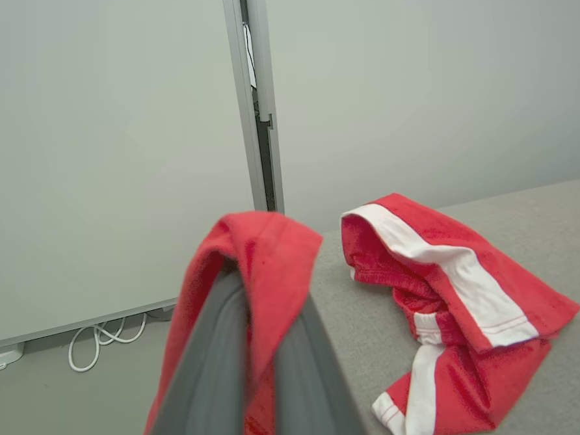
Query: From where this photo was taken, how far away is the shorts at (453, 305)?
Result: roughly 11.0 inches
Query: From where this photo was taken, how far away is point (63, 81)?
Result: roughly 20.5 inches
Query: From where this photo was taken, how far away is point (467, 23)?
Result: roughly 27.4 inches
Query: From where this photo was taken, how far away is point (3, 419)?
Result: roughly 23.8 inches
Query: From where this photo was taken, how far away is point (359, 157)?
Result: roughly 30.7 inches
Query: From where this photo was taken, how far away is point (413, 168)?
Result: roughly 33.1 inches
